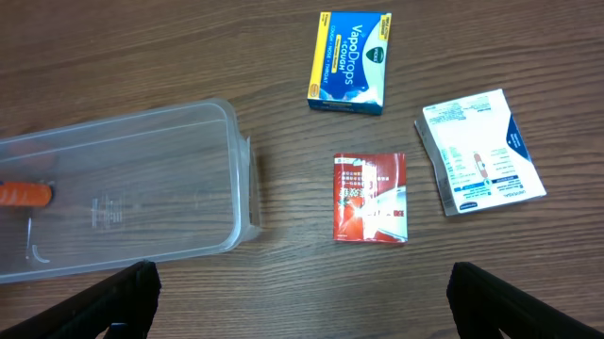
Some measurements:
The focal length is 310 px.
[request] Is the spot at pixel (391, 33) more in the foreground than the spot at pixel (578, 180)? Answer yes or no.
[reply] No
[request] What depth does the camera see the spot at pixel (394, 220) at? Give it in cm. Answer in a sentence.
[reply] The camera is 29 cm from the spot at pixel (394, 220).
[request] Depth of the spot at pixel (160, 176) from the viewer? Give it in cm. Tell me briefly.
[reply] 37 cm or so.
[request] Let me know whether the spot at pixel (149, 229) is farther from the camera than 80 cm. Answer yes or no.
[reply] No
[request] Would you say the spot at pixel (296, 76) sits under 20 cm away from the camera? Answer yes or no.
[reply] No
